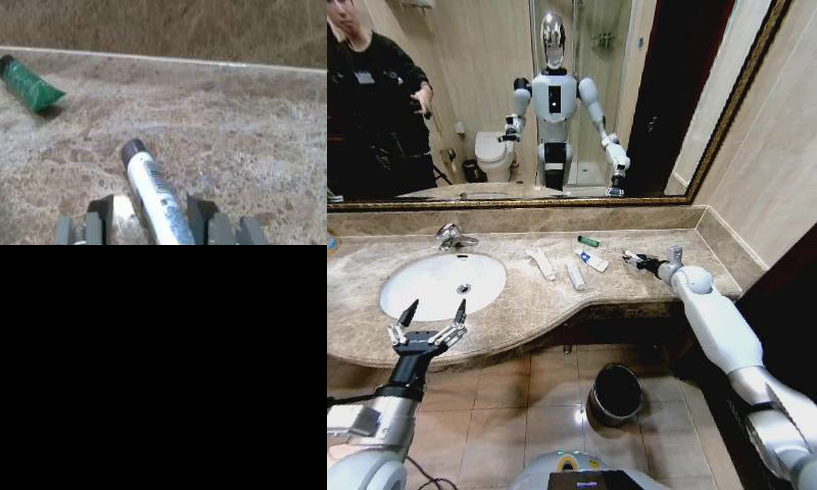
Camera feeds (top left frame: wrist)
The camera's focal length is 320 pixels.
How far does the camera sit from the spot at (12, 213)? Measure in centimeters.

23.6

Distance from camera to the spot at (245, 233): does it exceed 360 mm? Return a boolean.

false

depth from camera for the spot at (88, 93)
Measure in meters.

0.339

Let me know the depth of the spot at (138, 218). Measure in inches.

9.1

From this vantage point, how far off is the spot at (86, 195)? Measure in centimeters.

24.6

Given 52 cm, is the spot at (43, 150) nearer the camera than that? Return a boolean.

true

